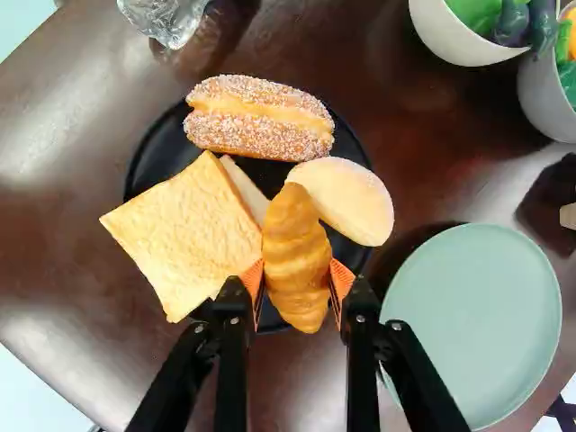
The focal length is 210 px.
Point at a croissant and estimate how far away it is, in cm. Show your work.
Position in the image: (297, 251)
Edge pixels: (263, 257), (330, 257)
Size in the image = 330 − 263 = 67 px
True size ≈ 5.4 cm
Depth = focal length × true size / size in the image = 210 × 5.4 / 67 = 16.9 cm
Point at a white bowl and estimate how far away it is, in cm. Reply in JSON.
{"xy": [441, 29], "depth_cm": 21.1}
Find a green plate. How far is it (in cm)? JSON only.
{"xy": [477, 292], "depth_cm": 26.2}
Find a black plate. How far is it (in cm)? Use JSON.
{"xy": [165, 152], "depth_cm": 21.2}
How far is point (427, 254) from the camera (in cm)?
24.8
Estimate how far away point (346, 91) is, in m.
0.246
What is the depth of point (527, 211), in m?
0.279
